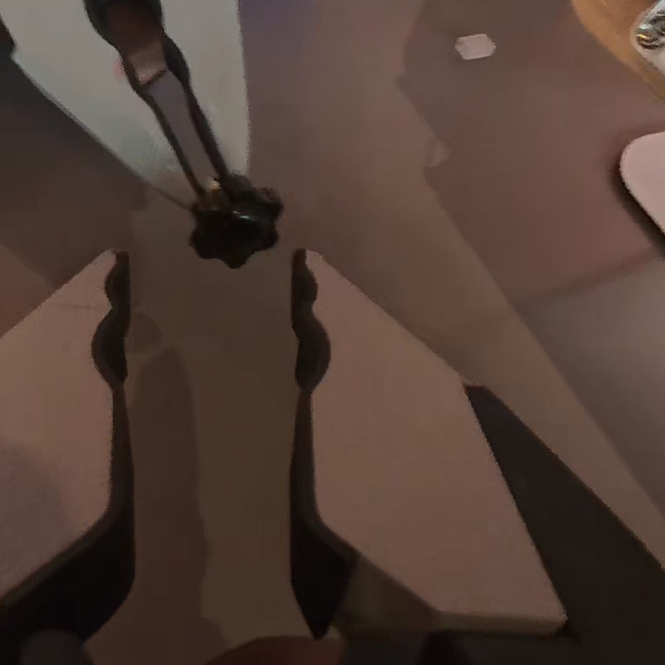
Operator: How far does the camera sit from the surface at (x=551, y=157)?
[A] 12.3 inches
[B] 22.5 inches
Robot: [A]
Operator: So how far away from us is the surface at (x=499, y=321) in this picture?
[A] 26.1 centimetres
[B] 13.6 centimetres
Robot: [A]
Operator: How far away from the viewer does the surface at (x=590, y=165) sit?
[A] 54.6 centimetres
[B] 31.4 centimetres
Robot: [B]
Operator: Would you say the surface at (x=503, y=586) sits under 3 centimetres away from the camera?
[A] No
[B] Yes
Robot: [A]
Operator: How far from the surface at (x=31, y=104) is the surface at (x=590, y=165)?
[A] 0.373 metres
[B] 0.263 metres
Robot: [B]
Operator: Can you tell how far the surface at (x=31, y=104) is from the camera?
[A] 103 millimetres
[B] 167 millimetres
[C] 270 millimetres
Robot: [C]
